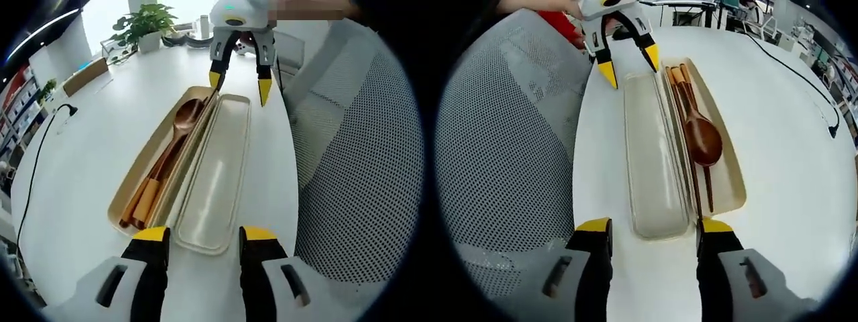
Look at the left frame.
[request] Please report the distance between the lens and the open case at pixel (134, 176).
[reply] 14.4 cm
[request] depth of the surface at (292, 112) relative to the surface at (243, 145), how much more
[reply] 5.7 cm
[request] How far back from the lens is the counter at pixel (87, 161)?
[reply] 17.8 cm
[request] Which one is closer to the lens, the surface at (252, 219) or the surface at (206, 68), in this image?
[reply] the surface at (252, 219)
[request] How much distance separates the camera from the surface at (93, 219)?
[reply] 12.6 cm
[request] the depth at the surface at (192, 223)?
[reply] 12.9 cm
